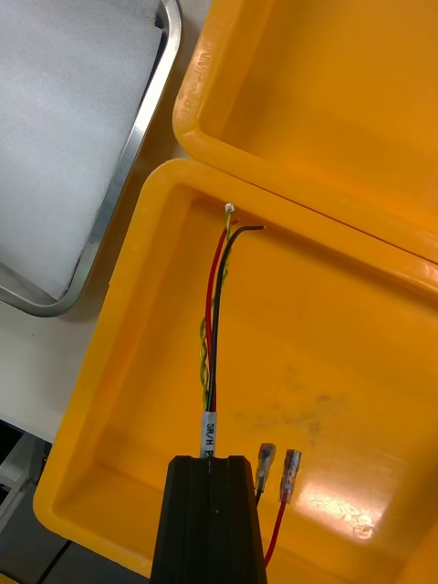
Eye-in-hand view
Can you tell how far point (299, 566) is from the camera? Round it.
0.33 meters

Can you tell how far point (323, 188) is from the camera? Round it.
0.21 meters

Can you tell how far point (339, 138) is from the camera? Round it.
0.26 meters

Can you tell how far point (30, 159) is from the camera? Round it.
0.29 meters

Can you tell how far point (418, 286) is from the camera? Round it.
0.21 meters

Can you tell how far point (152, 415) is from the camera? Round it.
0.32 meters

